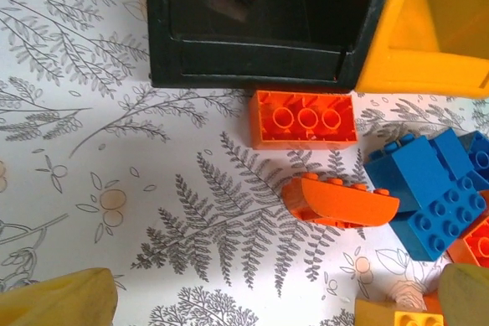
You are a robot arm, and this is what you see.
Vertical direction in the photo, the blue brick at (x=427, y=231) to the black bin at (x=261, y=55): up.
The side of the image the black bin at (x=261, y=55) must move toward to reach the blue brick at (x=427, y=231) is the right.
